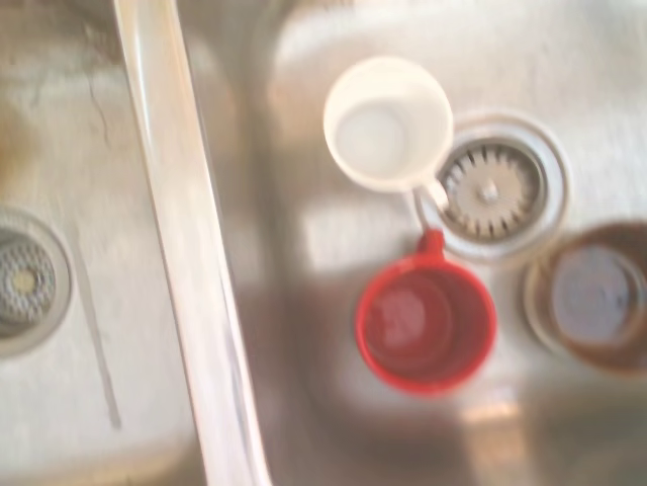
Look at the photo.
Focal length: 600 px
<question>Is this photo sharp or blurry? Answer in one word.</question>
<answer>Blurry</answer>
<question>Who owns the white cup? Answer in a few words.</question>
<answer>Can't tell from the photo</answer>
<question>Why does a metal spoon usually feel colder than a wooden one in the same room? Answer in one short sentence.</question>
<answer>Metal conducts heat away from your hand faster than wood does.</answer>
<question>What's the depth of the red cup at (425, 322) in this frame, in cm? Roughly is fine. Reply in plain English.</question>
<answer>49 centimetres, roughly.</answer>
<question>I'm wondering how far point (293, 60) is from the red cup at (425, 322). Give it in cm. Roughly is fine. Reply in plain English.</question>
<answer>That's roughly 24 centimetres.</answer>
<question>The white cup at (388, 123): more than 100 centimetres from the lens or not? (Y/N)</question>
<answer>N</answer>
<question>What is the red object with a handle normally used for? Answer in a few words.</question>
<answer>Holding drinks</answer>
